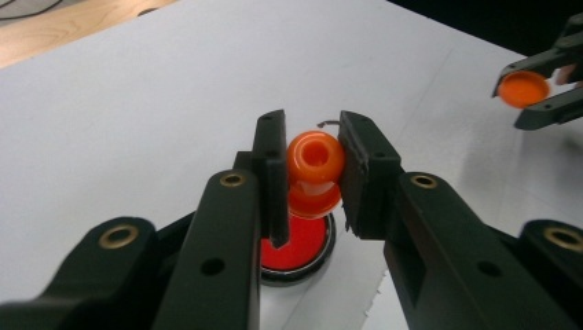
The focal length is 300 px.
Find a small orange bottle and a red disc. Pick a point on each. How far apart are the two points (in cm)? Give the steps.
Small orange bottle: at (314, 149), depth: about 10.1 cm
Red disc: at (288, 257), depth: about 16.7 cm
Difference across the image: about 5.8 cm
Depth difference = 16.7 - 10.1 = 6.6 cm
Straight-line distance = sqrt(difference across the image^2 + depth difference^2) = sqrt(5.8^2 + 6.6^2) = 8.8 cm
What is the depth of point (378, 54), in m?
0.34
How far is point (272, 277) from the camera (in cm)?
15.9
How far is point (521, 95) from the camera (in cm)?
19.2
